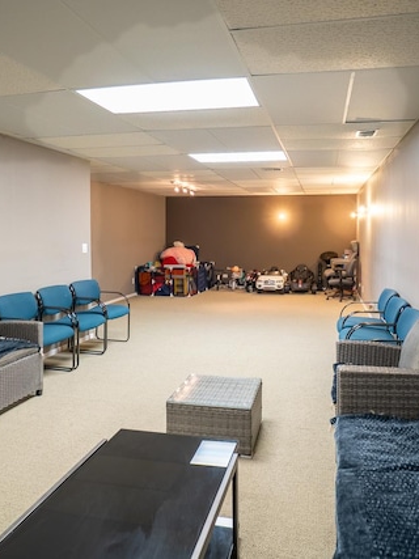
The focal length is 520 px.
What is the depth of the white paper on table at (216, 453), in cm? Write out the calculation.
Endpoints: (195, 451), (233, 454)
Physical span: about 18.1 cm
Span in the image = sqrt((233 - 195)^2 + (454 - 451)^2) = 38 px
Depth = focal length * physical span / span in the image = 520 * 18.1 / 38 = 247.7 cm
